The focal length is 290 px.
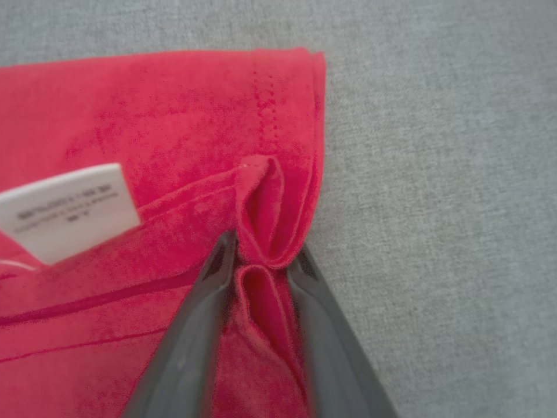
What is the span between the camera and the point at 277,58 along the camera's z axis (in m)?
0.105

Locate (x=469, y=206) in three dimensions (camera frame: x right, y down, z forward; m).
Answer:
(0.067, -0.001, 0.100)

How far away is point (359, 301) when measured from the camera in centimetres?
9.4

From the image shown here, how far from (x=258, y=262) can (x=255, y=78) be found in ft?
0.209

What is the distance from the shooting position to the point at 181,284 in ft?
0.305

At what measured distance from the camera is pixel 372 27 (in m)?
0.113

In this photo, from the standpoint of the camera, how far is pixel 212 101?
0.102 metres

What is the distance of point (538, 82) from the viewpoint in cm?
11.1

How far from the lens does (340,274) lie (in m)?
0.095

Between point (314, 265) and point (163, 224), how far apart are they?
5.1 centimetres

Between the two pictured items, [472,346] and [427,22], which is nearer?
[472,346]

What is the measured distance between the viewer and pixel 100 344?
0.086m

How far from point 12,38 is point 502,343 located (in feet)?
0.701

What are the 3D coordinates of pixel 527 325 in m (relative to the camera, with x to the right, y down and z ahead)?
(0.086, 0.040, 0.094)

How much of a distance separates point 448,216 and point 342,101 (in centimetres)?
5.5
